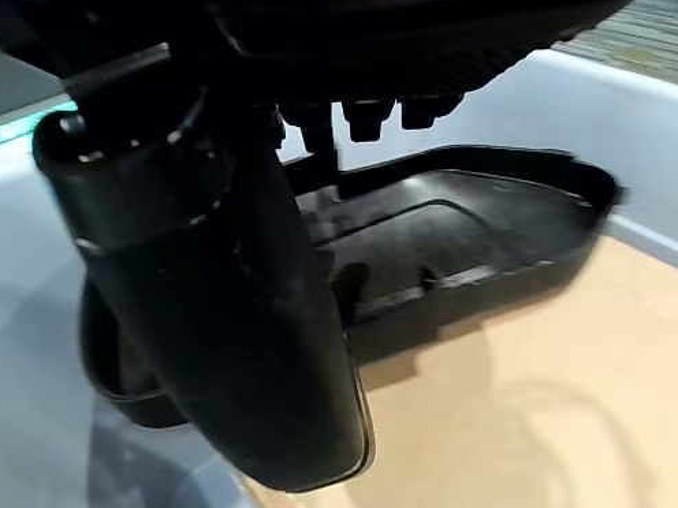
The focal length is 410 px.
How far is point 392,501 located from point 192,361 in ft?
0.52

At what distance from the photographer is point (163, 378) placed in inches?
2.53

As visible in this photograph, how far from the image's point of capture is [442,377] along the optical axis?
0.22 meters

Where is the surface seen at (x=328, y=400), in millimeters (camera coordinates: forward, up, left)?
(75, -26, 2)

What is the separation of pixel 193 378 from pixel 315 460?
0.111 feet

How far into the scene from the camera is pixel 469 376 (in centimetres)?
21.9

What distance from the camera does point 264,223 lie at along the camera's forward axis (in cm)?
5.6

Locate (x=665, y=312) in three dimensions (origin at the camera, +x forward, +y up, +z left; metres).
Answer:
(0.228, -0.031, -0.176)

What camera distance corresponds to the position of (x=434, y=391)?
0.706ft

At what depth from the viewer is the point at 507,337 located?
9.11 inches

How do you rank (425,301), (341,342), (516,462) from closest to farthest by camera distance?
(341,342), (425,301), (516,462)

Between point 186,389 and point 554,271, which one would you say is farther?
point 554,271

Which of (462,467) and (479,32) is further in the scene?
(462,467)

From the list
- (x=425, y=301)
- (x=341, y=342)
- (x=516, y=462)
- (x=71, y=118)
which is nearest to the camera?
(x=71, y=118)

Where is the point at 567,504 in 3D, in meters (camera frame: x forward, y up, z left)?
(0.175, -0.104, -0.095)

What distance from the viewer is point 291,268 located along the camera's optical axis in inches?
2.41

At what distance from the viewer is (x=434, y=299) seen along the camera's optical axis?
0.14 m

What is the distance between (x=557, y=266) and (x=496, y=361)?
84 mm

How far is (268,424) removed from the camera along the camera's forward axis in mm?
72

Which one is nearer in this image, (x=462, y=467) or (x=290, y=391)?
(x=290, y=391)

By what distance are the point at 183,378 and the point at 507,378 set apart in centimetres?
19.4

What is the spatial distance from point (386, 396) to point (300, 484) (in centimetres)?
13.5
